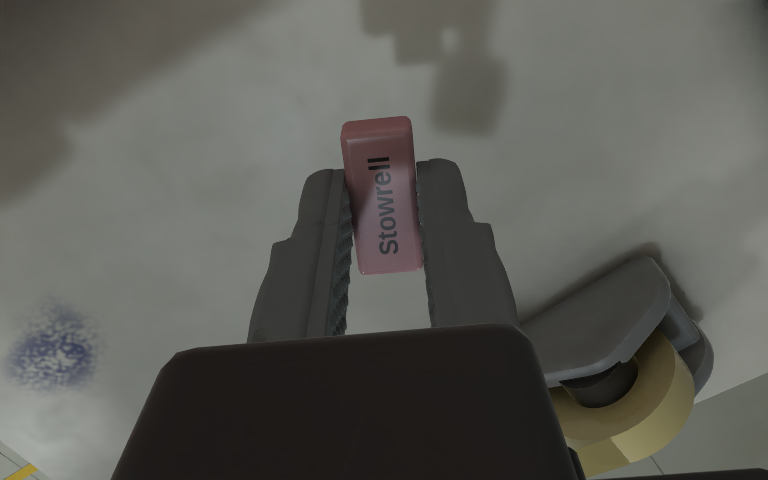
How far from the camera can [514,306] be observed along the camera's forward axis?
10.4 cm

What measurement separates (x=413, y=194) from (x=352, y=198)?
0.052ft

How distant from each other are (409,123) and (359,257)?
0.127ft

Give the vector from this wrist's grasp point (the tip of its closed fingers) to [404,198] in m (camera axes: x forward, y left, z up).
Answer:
(-0.010, -0.005, -0.002)

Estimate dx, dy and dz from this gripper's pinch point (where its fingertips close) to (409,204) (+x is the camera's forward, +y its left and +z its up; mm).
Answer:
(-10, -7, -4)

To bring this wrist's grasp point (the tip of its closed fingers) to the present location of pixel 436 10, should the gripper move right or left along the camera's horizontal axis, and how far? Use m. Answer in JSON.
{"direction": "right", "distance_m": 0.021}

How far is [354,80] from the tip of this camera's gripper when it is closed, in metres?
0.101

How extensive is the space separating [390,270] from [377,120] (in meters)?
0.041

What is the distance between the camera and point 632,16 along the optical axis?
0.242m

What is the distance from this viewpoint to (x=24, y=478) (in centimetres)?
142.9

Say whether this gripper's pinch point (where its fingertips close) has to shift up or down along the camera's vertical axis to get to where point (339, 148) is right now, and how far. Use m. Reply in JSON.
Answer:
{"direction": "up", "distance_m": 0.027}

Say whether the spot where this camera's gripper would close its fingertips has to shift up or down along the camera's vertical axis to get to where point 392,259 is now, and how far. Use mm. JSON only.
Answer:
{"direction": "down", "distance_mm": 18}

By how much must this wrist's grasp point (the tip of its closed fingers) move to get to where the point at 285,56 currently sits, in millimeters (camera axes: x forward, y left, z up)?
(81, 40, 61)

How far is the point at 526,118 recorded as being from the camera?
262mm

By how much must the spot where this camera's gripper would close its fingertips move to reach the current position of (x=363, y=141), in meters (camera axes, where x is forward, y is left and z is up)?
(-0.018, 0.005, 0.011)

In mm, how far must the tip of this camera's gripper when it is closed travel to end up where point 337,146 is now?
105

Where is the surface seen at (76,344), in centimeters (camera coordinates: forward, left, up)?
(31.7, 15.9, -5.4)

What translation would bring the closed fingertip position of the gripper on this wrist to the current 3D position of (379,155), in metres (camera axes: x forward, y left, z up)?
(-0.016, 0.001, 0.008)

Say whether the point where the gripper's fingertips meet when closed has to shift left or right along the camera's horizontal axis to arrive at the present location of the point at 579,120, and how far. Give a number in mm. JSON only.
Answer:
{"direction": "right", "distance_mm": 84}

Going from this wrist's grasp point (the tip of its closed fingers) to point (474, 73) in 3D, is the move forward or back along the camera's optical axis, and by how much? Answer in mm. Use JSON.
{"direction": "forward", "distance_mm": 84}
